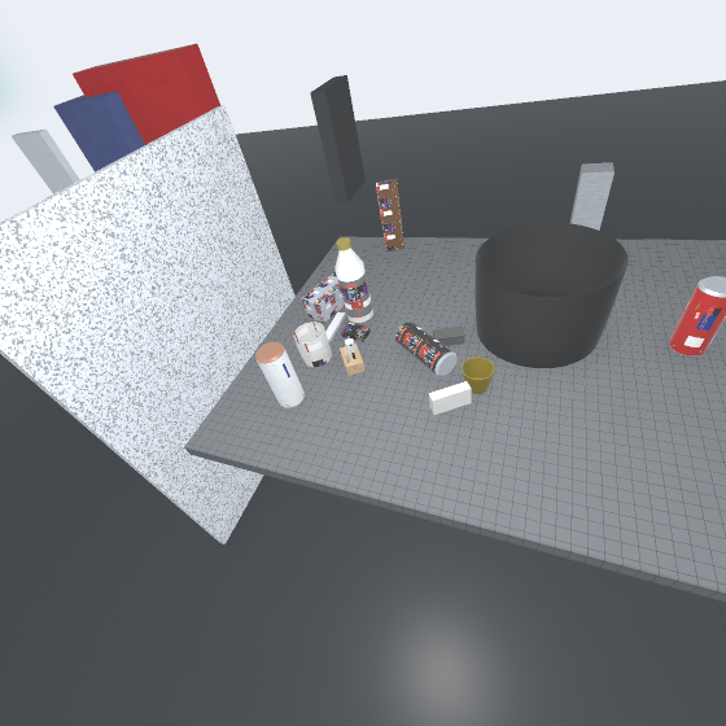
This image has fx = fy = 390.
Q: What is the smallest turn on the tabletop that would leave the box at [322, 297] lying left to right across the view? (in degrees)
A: 51°
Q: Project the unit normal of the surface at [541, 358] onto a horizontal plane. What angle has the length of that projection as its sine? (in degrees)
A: 86°
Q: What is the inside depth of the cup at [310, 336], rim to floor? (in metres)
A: 0.062 metres
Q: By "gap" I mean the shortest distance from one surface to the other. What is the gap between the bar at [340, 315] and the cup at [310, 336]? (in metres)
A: 0.015 metres
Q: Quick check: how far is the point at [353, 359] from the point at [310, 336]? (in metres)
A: 0.126 metres
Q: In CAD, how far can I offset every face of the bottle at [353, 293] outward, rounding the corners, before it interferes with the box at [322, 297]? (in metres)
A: 0.027 metres
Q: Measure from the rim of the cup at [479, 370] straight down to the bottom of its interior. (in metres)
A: 0.044 metres
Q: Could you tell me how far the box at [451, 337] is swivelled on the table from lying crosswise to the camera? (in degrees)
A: 0°
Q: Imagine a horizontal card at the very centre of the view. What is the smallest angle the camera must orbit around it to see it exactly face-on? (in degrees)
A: 46°
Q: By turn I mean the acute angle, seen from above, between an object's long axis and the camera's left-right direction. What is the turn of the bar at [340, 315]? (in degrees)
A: 69°
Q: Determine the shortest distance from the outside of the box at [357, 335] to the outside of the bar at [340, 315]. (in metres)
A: 0.023 metres
